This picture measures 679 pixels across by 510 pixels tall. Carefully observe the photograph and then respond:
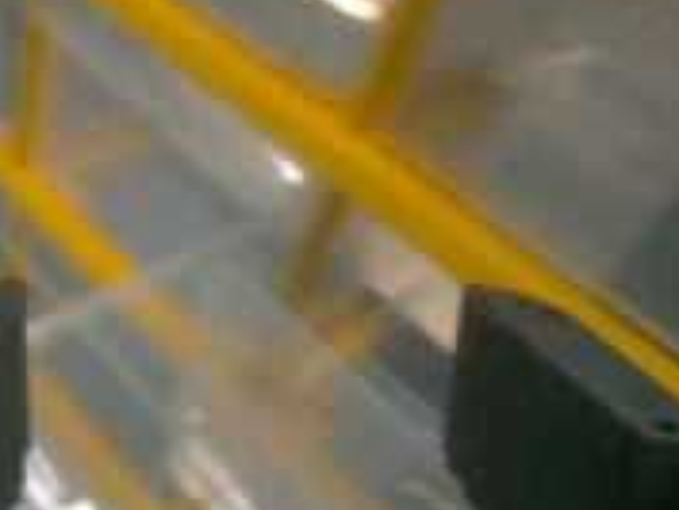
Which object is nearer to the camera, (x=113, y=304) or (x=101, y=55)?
(x=113, y=304)

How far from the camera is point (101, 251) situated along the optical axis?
0.278 metres

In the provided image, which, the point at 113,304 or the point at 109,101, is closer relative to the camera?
the point at 113,304

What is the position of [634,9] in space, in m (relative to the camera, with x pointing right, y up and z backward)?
(0.051, 0.044, -0.165)

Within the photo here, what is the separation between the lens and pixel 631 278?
0.583 feet

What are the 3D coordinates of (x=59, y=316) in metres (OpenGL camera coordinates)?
(-0.054, -0.012, -0.153)

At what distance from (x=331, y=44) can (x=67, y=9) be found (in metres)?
0.092

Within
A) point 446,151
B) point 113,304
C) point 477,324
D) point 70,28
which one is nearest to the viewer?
point 477,324

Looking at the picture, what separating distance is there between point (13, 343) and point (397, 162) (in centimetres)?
12.4

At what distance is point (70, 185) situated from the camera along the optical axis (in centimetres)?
28.3

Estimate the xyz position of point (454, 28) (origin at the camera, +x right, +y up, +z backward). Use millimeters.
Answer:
(22, 47, -183)

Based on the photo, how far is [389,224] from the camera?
0.196 m

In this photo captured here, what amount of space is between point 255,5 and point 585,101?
0.084 metres

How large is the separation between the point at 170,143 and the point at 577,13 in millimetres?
119

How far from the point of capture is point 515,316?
0.324 ft

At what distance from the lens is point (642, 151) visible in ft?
0.565

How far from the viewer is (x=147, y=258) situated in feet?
0.881

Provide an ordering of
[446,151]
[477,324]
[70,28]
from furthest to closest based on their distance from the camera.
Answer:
[70,28]
[446,151]
[477,324]

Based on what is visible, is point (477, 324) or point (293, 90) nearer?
point (477, 324)

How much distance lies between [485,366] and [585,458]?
0.064 ft

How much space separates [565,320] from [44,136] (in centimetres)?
23.0

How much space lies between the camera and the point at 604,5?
0.548ft

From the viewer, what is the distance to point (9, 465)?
84 millimetres
